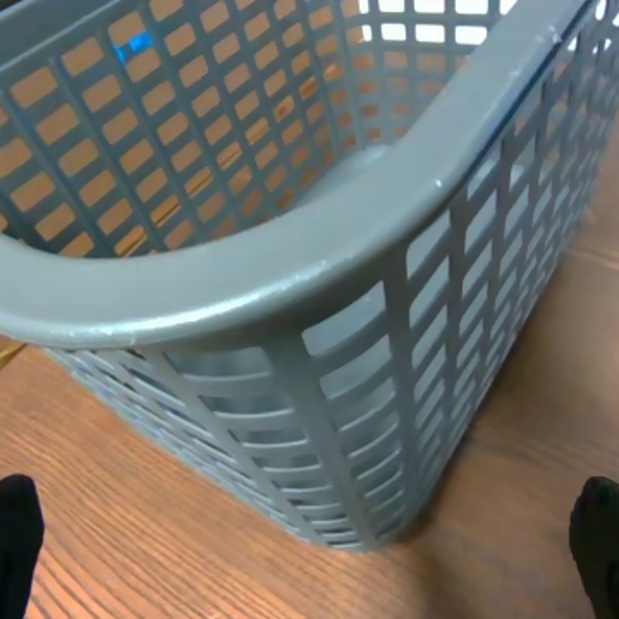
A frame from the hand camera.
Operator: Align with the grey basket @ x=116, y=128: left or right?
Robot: Left, as far as I can tell.
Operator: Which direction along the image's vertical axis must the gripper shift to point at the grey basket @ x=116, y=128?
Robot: Up in the wrist-cam view.
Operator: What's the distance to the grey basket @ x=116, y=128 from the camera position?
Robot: Its depth is about 367mm.
